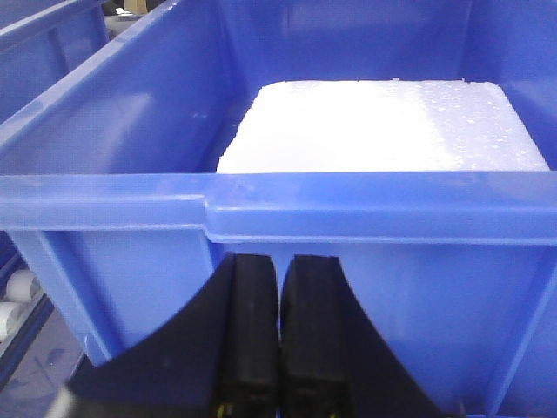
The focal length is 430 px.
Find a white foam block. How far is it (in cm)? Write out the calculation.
Pixel: (383, 126)
Edges: (238, 127), (523, 124)
Span in pixels = √((523 − 238)² + (127 − 124)²) = 285 px
Physical span ≈ 24.5 cm
Distance from the camera = focal length × physical span ÷ span in pixels = 430 × 24.5 ÷ 285 = 37.0 cm
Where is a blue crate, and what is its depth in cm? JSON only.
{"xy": [348, 260], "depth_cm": 16.0}
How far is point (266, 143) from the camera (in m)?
0.362
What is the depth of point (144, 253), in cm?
16.9
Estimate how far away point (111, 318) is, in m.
0.217
